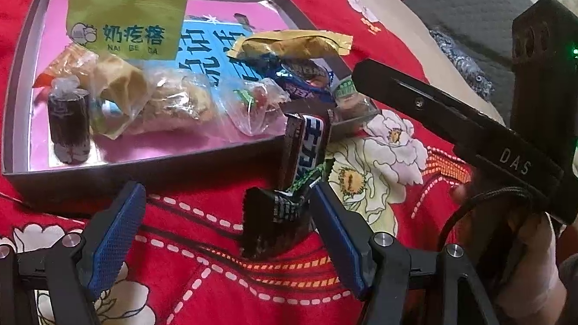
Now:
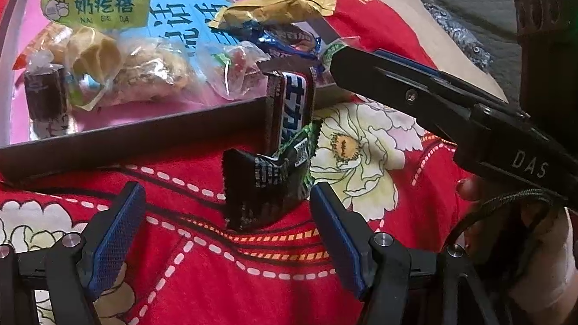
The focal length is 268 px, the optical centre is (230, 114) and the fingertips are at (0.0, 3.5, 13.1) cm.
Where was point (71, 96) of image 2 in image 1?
[95, 123]
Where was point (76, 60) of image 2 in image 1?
[104, 90]
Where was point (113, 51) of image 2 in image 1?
[140, 82]
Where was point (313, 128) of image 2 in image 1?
[327, 167]
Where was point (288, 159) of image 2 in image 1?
[303, 197]
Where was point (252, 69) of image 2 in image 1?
[272, 106]
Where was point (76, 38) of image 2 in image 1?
[105, 66]
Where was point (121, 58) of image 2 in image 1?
[148, 89]
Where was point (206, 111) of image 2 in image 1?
[229, 148]
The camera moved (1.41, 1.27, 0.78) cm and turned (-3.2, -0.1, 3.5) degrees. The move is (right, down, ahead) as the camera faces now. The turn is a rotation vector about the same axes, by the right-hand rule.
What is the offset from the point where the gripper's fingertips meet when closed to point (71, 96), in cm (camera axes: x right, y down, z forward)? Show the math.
Same point in image 1: (95, 123)
Lens distortion: too large to triangulate
Estimated depth ≈ 13.9 cm
Right of the camera ≈ -9.4 cm
Down from the camera ≈ -1.1 cm
Offset = (right, down, depth) − fingertips = (-9.4, -1.1, 13.9) − (0.0, 3.5, 13.1) = (-9.4, -4.6, 0.8) cm
If I closed now, would that point be between the fingertips? no
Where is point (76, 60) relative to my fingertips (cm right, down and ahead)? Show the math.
Same point in image 1: (104, 90)
Lens distortion: too large to triangulate
Estimated depth ≈ 12.7 cm
Right of the camera ≈ -8.4 cm
Down from the camera ≈ -2.9 cm
Offset = (right, down, depth) − fingertips = (-8.4, -2.9, 12.7) − (0.0, 3.5, 13.1) = (-8.4, -6.4, -0.4) cm
If I closed now, would that point be between the fingertips? no
